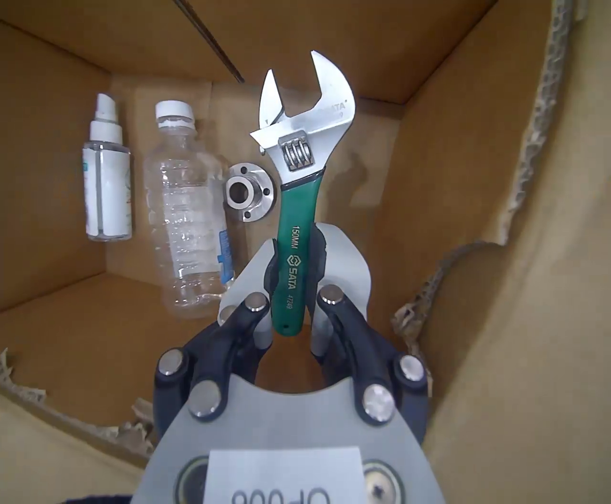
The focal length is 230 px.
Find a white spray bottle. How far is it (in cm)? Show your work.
Location: (107, 190)
Endpoints: (104, 94), (108, 241)
Size in the image = √((108 - 104)² + (241 - 94)²) = 147 px
Real size ≈ 14.2 cm
Depth = focal length × real size / size in the image = 230 × 14.2 / 147 = 22.2 cm
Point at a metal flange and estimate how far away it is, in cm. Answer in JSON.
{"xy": [251, 190], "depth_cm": 20.3}
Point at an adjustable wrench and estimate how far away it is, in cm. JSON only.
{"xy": [306, 142], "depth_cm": 9.6}
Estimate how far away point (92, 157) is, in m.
0.204
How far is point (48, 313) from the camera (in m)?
0.177
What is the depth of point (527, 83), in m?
0.057
